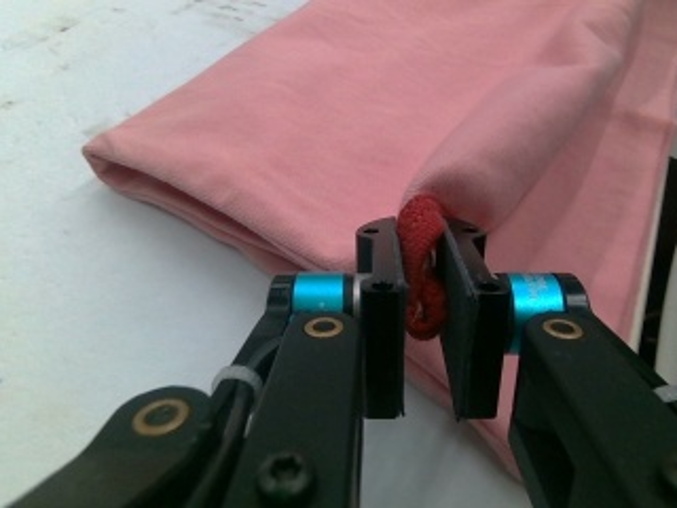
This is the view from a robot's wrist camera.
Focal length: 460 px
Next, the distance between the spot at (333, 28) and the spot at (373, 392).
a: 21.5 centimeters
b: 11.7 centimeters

a

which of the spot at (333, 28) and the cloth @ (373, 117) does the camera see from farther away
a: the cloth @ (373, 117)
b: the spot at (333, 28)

b

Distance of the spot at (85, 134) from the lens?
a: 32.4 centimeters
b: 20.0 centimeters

b

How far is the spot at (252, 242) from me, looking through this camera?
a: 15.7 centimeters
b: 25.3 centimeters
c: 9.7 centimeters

a

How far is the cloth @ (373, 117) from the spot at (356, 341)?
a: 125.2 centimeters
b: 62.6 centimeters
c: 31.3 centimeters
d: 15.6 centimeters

d

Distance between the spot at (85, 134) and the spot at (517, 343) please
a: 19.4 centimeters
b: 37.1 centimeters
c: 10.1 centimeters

a

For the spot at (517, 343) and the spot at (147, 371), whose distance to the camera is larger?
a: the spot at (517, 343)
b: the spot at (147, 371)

b

